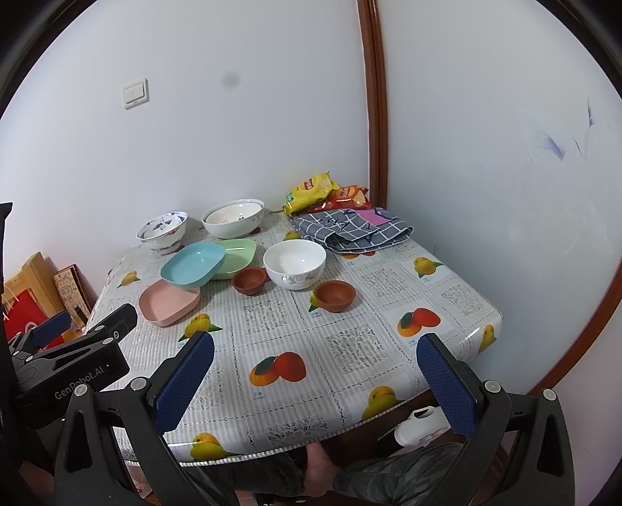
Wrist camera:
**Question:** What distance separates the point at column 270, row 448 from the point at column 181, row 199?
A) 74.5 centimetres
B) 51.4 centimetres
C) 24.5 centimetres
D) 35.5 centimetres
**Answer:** A

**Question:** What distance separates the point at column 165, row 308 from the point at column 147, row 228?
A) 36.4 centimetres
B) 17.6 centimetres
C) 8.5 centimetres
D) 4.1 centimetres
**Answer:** A

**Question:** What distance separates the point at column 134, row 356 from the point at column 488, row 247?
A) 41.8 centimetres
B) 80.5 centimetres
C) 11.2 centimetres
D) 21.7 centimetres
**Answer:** B

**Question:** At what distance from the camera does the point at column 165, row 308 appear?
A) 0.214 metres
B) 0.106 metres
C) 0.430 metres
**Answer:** C

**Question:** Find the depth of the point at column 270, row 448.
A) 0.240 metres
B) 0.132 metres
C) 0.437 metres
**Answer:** A

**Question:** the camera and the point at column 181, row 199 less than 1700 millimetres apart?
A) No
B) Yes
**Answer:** B

